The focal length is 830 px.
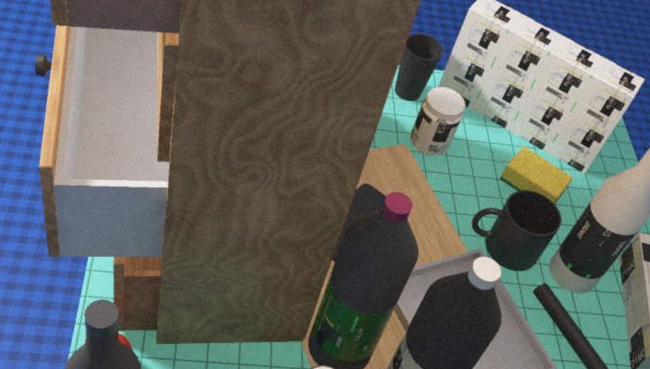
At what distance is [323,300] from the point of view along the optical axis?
40.55 inches

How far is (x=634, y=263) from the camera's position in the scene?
4.127 ft

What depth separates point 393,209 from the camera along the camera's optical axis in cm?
88.0

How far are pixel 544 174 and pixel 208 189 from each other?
0.701 metres

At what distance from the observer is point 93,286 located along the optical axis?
1.108m

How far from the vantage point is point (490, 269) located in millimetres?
854

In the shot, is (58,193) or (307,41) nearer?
(307,41)

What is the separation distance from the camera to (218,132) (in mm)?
780

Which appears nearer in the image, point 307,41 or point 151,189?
point 307,41

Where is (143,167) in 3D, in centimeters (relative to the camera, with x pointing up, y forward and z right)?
(2.1, 102.5, -22.5)

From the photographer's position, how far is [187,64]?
2.330 ft

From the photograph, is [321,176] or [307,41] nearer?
[307,41]

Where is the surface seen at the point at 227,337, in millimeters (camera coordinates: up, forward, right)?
(-198, 1079, -127)

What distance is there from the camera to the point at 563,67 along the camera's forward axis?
1329 mm

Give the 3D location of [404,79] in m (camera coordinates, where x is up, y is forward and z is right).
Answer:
(0.181, 1.431, 0.137)

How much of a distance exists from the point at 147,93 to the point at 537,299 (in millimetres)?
640

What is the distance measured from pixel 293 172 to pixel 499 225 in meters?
0.499

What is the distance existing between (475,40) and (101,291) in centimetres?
73.0

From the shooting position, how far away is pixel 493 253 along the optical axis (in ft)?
4.151

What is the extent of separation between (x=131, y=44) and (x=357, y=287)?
49.2 centimetres

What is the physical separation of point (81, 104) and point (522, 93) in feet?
2.396
